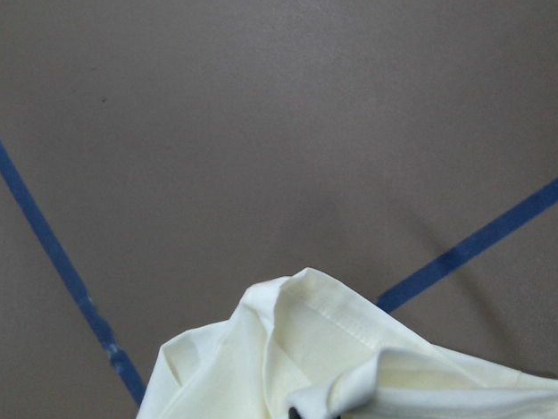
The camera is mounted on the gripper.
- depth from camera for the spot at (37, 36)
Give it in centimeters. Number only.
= 25.5
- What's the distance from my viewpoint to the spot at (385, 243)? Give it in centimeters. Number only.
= 21.3
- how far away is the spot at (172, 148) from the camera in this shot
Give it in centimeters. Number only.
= 23.6
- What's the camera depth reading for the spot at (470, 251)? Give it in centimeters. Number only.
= 20.7
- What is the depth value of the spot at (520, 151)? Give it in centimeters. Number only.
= 20.8
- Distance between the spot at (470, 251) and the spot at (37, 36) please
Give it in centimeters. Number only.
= 28.2
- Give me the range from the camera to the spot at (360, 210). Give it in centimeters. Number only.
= 21.7
